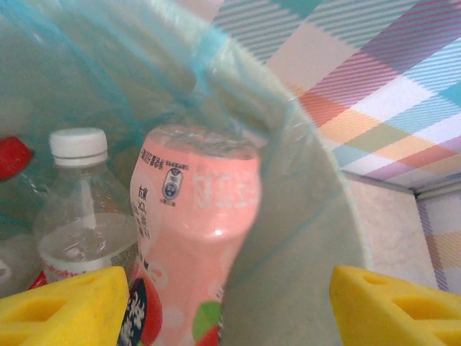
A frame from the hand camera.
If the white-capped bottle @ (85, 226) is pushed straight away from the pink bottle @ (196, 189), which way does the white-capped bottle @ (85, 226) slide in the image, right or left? left
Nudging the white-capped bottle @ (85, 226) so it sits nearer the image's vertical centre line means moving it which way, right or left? right
